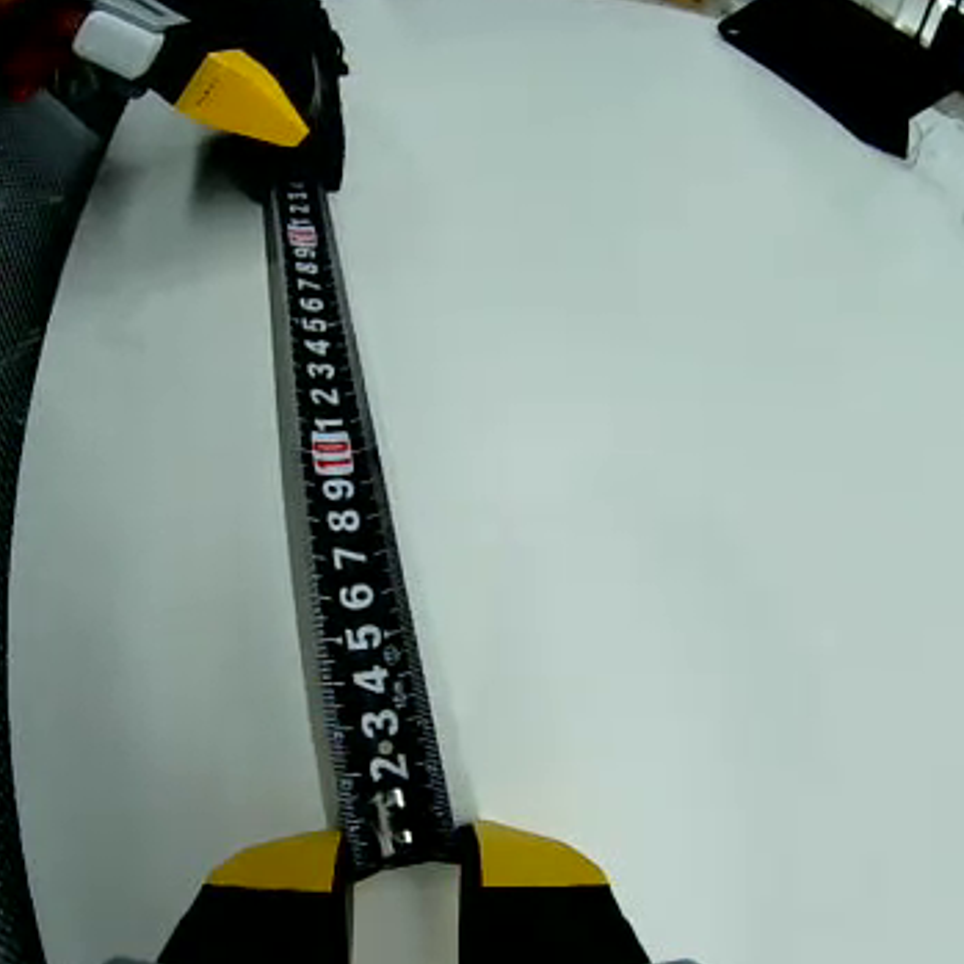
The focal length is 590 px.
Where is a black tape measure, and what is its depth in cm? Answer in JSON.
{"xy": [396, 818], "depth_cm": 10.6}
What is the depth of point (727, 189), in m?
0.225
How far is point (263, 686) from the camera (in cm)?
13.6
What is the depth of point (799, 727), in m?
0.129
